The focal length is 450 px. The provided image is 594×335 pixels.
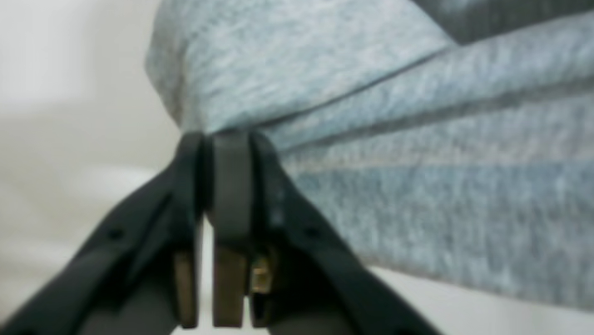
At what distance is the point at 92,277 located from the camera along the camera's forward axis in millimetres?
68

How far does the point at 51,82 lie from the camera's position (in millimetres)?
242

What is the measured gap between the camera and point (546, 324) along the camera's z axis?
186 millimetres

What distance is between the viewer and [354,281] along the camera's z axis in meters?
0.07

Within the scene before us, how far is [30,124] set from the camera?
0.26 meters

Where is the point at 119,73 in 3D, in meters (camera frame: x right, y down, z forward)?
(-0.092, -0.049, 0.226)

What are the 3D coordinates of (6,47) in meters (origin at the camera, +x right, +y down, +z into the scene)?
(-0.171, -0.071, 0.246)

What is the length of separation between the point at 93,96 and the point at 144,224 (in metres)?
0.18

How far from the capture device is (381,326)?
6.6 cm

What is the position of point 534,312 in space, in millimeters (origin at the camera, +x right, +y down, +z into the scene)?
(89, 56, 187)

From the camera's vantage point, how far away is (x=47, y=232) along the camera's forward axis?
27.7cm

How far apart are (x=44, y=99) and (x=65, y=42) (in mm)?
39

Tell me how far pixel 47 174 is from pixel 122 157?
6.4cm

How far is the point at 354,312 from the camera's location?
0.07m

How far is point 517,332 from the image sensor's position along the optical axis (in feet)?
0.63
